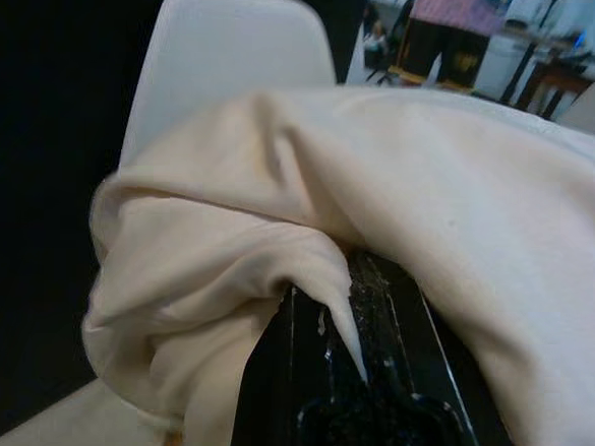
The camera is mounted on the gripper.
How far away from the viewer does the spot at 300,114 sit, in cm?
11.1 centimeters

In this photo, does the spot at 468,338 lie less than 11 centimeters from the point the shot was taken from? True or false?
true

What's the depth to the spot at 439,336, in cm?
6.4 centimeters

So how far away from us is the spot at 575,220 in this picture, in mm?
91 millimeters

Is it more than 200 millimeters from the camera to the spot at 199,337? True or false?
false

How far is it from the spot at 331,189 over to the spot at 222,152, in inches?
1.7 inches

